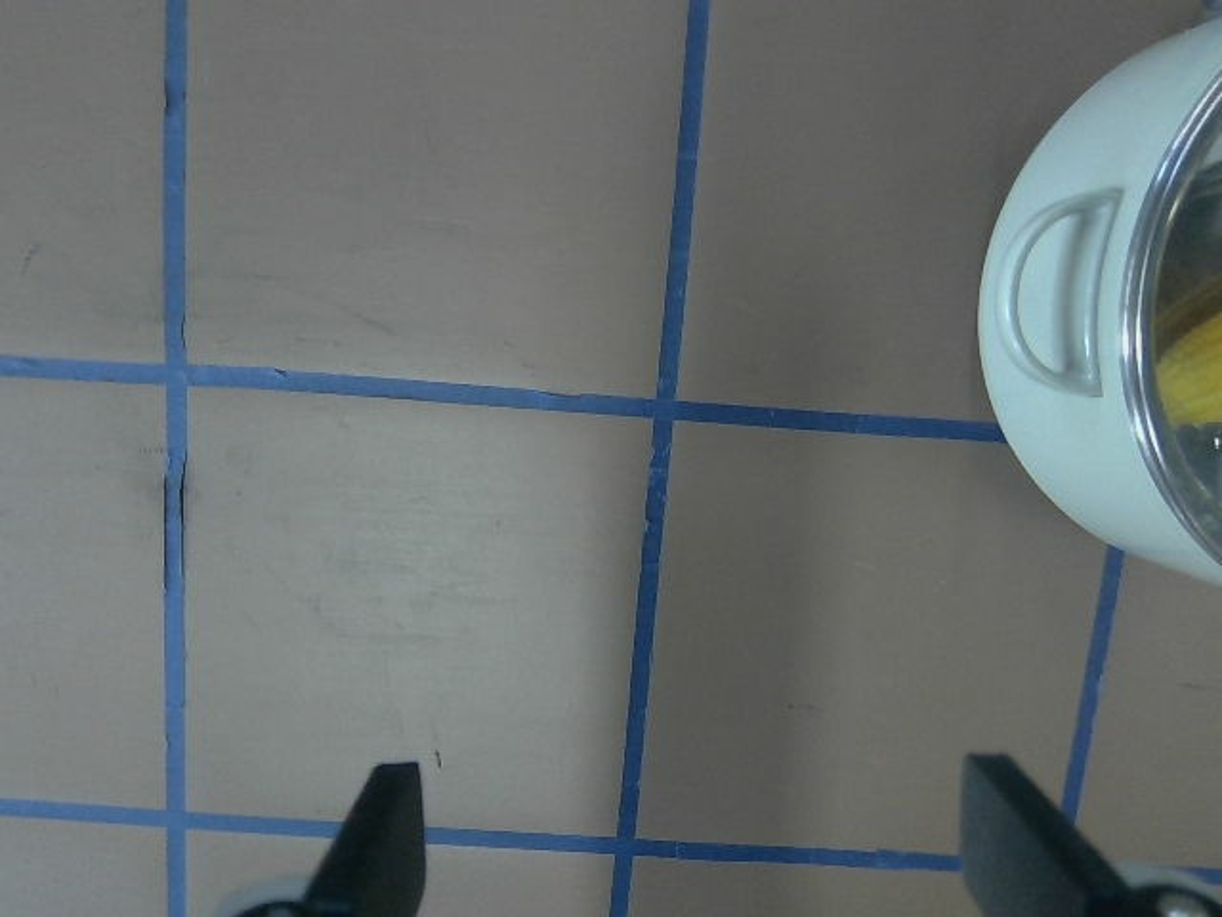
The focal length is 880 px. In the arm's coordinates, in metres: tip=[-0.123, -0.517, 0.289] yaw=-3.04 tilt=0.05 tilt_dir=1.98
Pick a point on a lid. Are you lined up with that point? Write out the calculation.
Lid: pixel (1190, 339)
Where the gripper would land: (633, 490)
Gap right in the picture ≈ 0.234 m
Gap up in the picture ≈ 0.074 m
Picture right, in the arm's axes = (cos(yaw), sin(yaw)) = (cos(-3.04), sin(-3.04)) = (-0.995, -0.101)
Picture up, in the arm's axes = (-sin(yaw), cos(yaw)) = (0.101, -0.995)
Move = gap right × picture right + gap up × picture up = 0.234 × (-0.995, -0.101) + 0.074 × (0.101, -0.995) = (-0.225, -0.097) m
Goal = tip + move = (-0.123, -0.517) + (-0.225, -0.097) = (-0.348, -0.614) m
Distance to move = √((-0.225)² + (-0.097)²) = 0.245 m
Lined up (within 0.02 m)? 0.245 ≥ 0.02, so no
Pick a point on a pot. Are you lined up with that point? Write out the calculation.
Pot: pixel (1100, 291)
Where the gripper would land: (633, 490)
Gap right in the picture ≈ 0.160 m
Gap up in the picture ≈ 0.092 m
Picture right, in the arm's axes = (cos(yaw), sin(yaw)) = (cos(-3.04), sin(-3.04)) = (-0.995, -0.101)
Picture up, in the arm's axes = (-sin(yaw), cos(yaw)) = (0.101, -0.995)
Move = gap right × picture right + gap up × picture up = 0.160 × (-0.995, -0.101) + 0.092 × (0.101, -0.995) = (-0.150, -0.108) m
Goal = tip + move = (-0.123, -0.517) + (-0.150, -0.108) = (-0.273, -0.625) m
Distance to move = √((-0.150)² + (-0.108)²) = 0.185 m
Lined up (within 0.02 m)? 0.185 ≥ 0.02, so no
